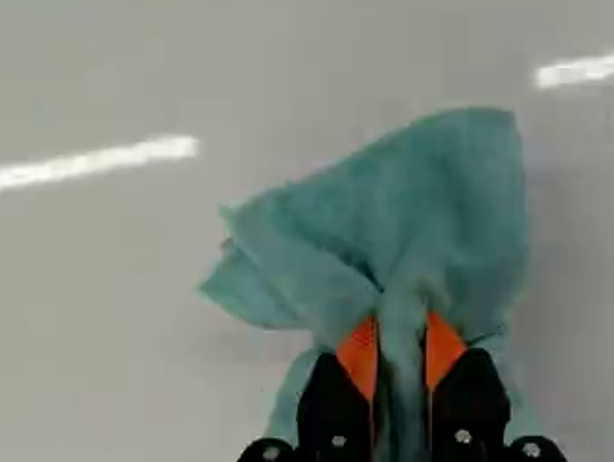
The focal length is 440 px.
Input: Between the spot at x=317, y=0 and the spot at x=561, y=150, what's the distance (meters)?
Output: Approximately 0.177 m
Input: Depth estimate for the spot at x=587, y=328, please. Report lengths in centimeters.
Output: Approximately 21.7 cm
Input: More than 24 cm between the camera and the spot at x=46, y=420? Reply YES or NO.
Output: YES
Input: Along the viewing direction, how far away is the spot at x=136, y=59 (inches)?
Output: Approximately 12.6 in
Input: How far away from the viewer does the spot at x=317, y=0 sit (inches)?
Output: Approximately 11.4 in
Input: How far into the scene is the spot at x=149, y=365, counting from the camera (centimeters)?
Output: Approximately 28.8 cm
